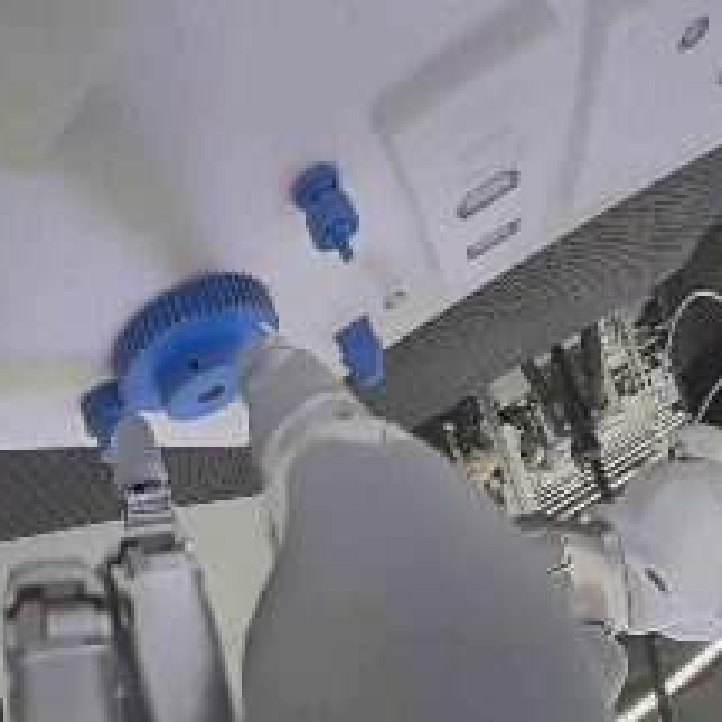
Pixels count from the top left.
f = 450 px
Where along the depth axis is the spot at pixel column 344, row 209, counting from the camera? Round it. ~13 centimeters
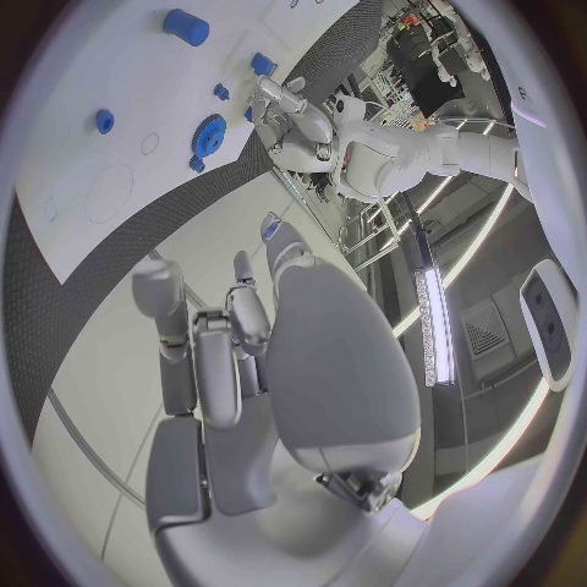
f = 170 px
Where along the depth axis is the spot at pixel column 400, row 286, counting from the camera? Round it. ~245 centimeters
